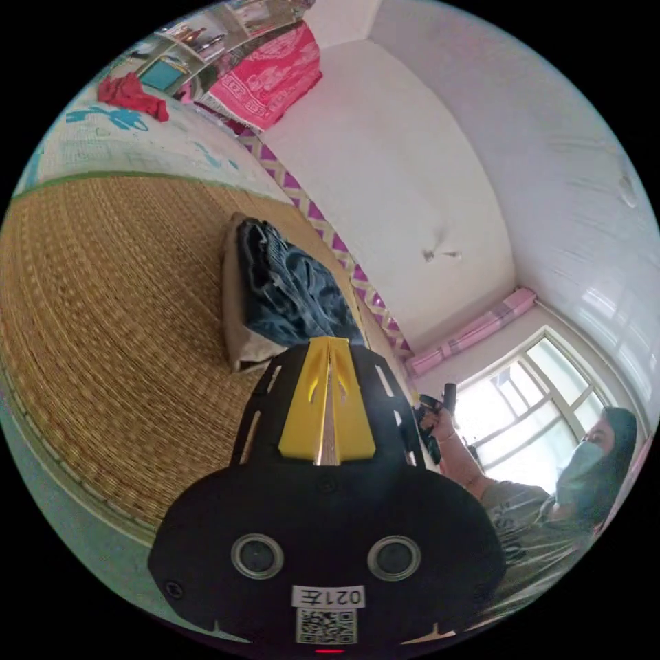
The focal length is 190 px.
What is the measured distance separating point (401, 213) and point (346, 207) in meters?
0.730

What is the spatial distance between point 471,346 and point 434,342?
710 mm

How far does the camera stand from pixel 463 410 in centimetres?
252.5

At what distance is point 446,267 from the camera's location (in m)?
2.546

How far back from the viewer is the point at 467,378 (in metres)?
2.639

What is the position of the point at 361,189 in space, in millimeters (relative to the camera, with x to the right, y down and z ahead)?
(379, -1805, 1962)

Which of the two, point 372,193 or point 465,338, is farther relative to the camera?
point 465,338

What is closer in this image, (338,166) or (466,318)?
(338,166)

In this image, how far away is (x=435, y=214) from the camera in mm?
2086

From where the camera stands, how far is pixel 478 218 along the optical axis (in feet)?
6.599

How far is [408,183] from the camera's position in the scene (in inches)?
73.23

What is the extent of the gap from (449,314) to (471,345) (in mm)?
678

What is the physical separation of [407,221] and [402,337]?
6.326 feet

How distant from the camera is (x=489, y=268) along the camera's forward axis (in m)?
2.457

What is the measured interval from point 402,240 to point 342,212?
89.2cm

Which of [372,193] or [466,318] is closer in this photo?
[372,193]

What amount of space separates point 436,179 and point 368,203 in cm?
99.2

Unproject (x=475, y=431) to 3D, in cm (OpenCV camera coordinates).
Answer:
(214.8, 140.5, 221.6)

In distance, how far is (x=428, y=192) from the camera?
190.5 centimetres

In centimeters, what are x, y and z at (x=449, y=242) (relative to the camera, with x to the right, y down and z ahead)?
(170.7, -136.3, 230.7)

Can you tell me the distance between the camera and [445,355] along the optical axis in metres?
3.046
